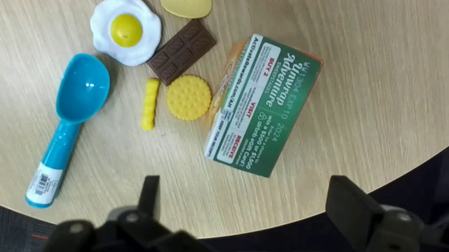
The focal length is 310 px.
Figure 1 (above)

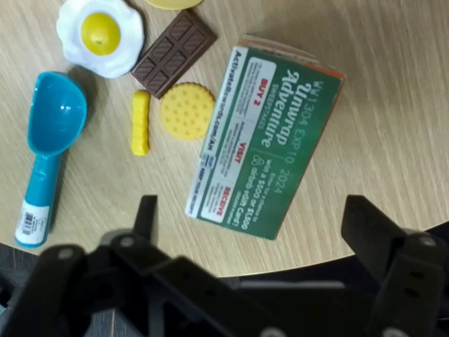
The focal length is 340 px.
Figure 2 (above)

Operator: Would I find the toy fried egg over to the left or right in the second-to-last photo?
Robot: Left
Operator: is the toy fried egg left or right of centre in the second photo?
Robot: Left
